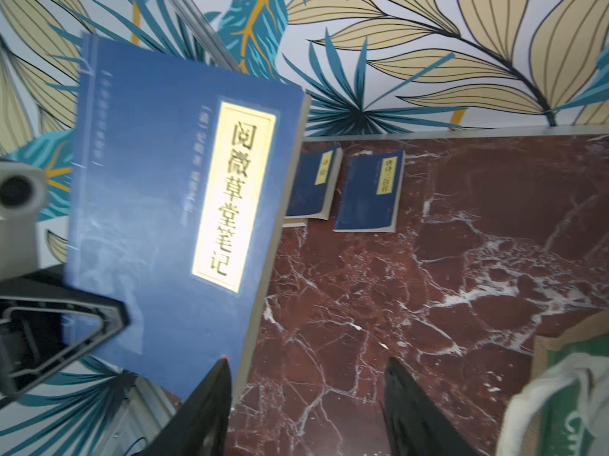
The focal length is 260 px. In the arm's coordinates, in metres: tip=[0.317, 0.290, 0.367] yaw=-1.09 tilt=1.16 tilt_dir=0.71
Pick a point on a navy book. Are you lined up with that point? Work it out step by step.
Navy book: pixel (179, 205)
Spot straight below the gripper: (428, 415)
Error right in the picture ≈ -0.066 m
Error up in the picture ≈ 0.079 m
Picture right, in the arm's axes = (cos(yaw), sin(yaw)) = (cos(-1.09), sin(-1.09)) = (0.462, -0.887)
Picture up, in the arm's axes = (-sin(yaw), cos(yaw)) = (0.887, 0.462)
Move = error right × picture right + error up × picture up = -0.066 × (0.462, -0.887) + 0.079 × (0.887, 0.462) = (0.040, 0.095) m
Goal = tip + move = (0.317, 0.290) + (0.040, 0.095) = (0.357, 0.385) m
Distance to move = √(0.040² + 0.095²) = 0.103 m
Lined up (within 0.02 m)? 0.103 ≥ 0.02, so no
